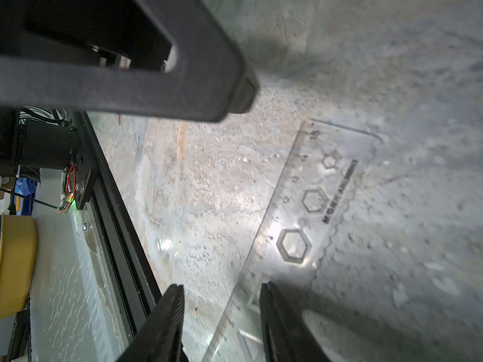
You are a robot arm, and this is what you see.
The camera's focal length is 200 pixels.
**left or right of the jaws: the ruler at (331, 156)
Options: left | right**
right

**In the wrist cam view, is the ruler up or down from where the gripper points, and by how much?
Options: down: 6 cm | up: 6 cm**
up: 6 cm

